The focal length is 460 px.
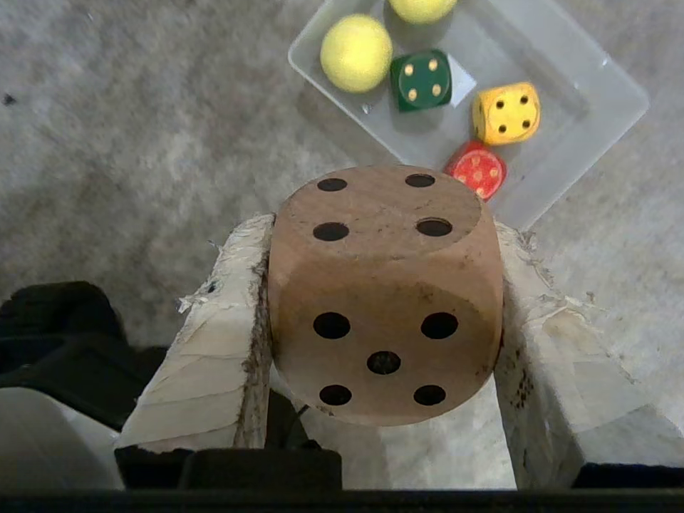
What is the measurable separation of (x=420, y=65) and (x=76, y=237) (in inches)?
16.24

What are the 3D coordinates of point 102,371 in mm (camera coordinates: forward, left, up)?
(330, 174, -84)

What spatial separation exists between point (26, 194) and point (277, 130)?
0.29m

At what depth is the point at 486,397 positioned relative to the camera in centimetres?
54.9

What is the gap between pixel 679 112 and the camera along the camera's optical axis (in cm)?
45.6

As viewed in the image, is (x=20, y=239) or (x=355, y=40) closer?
(x=355, y=40)

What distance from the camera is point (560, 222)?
0.49m

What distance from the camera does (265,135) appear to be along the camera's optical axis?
475 mm

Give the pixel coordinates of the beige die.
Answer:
(382, 298)

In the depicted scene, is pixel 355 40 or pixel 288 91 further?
pixel 288 91

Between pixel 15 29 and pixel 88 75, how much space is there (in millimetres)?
82

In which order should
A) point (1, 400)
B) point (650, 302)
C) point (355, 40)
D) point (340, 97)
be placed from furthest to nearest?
point (650, 302)
point (340, 97)
point (355, 40)
point (1, 400)

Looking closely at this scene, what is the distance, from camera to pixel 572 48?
0.40m

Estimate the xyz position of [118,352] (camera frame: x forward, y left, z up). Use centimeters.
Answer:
(35.9, 17.7, -7.6)

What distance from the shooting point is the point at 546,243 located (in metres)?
0.50

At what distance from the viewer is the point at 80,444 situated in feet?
0.97

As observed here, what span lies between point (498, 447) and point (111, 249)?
0.52 meters

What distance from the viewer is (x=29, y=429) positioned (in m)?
0.29
